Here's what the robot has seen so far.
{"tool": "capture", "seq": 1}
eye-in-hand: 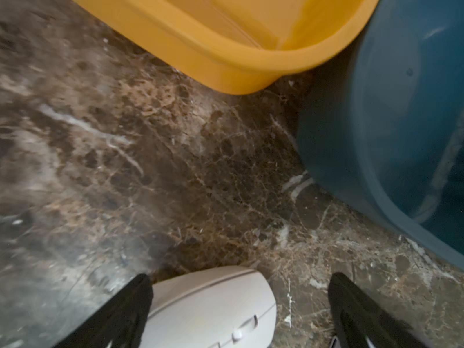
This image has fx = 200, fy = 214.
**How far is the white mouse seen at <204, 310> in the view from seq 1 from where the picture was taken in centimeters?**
Close to 10.2 cm.

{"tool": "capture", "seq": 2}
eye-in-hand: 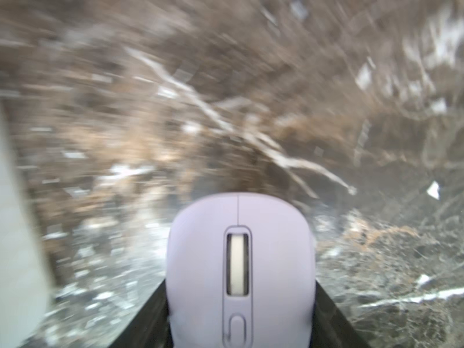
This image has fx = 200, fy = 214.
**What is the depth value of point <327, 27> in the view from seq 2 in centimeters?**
Looks like 11.4 cm.

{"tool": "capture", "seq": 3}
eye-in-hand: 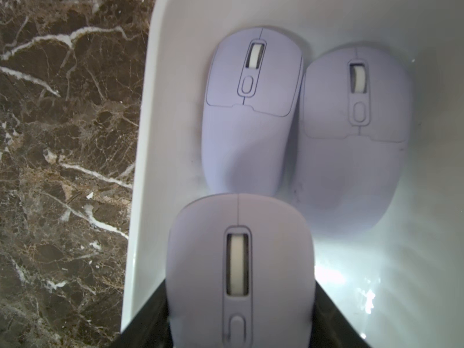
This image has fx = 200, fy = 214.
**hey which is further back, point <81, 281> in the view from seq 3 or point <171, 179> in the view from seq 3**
Point <81, 281> in the view from seq 3 is farther.

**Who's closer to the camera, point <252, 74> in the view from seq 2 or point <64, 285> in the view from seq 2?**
Closer: point <252, 74> in the view from seq 2

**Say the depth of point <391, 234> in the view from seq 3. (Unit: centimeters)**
Depth: 12.9 cm.

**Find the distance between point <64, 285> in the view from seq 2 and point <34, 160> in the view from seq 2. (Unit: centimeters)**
Just about 10.1 cm.

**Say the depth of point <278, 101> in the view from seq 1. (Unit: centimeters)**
I'd say 13.3 cm.

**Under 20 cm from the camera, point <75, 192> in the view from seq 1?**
Yes.

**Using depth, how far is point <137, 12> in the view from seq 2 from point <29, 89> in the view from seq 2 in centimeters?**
Somewhere around 9.5 cm.

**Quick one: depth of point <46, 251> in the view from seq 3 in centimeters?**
That's 20.9 cm.

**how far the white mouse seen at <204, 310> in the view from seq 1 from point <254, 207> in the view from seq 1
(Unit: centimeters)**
Roughly 6.2 cm.

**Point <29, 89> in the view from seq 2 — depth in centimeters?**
I'd estimate 14.4 cm.

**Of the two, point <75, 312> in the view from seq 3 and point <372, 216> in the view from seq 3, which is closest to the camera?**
It looks like point <372, 216> in the view from seq 3 is nearer.

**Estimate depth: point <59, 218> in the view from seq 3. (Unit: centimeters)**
Roughly 20.1 cm.

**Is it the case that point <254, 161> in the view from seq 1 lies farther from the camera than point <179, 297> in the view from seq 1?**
Yes.

